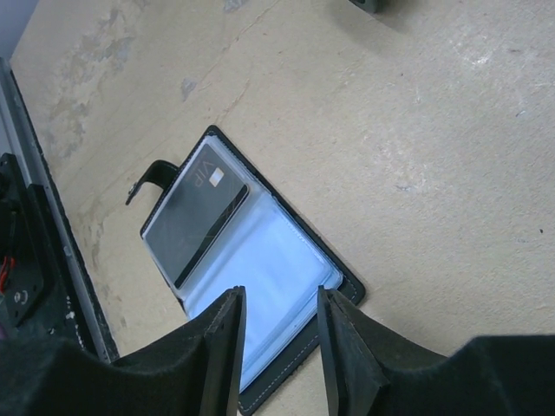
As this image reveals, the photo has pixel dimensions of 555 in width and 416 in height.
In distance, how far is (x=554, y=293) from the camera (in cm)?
14.4

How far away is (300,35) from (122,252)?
213mm

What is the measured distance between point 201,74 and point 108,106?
0.394 feet

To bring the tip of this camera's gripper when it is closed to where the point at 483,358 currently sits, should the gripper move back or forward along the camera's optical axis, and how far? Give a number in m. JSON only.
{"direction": "back", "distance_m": 0.114}

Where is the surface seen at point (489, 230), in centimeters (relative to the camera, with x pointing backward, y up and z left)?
(-16.0, -1.0, -9.2)

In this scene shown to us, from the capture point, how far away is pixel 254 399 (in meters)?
0.214

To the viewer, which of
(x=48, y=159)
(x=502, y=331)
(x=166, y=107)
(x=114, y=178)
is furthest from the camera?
(x=48, y=159)

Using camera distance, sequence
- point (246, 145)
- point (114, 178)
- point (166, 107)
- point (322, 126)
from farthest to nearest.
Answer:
point (114, 178), point (166, 107), point (246, 145), point (322, 126)

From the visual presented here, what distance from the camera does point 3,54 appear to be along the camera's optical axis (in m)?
0.545

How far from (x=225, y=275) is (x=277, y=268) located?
40mm

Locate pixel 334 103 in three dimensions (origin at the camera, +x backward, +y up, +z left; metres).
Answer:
(-0.215, 0.060, -0.032)

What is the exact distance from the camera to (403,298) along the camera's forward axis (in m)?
0.176

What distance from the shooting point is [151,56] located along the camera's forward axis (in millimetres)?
325

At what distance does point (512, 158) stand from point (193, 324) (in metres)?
0.147

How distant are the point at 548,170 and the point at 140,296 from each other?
268 millimetres

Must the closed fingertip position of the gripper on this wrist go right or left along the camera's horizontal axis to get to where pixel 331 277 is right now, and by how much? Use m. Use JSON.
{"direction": "right", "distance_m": 0.025}

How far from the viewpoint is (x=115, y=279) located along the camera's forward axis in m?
0.307

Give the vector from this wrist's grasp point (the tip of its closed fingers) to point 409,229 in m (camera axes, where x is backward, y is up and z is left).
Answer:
(-0.032, 0.018, -0.062)

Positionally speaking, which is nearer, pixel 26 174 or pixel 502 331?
pixel 502 331

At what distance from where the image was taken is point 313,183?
214mm

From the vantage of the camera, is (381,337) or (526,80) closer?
(381,337)

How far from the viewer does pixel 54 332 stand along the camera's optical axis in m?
0.339

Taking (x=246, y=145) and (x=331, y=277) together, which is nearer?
(x=331, y=277)

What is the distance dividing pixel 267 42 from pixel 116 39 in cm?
19.1

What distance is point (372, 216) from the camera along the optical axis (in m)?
0.191

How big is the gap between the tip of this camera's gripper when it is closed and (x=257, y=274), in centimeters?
7.5

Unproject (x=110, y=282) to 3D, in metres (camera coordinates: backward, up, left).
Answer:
(-0.311, -0.062, 0.137)
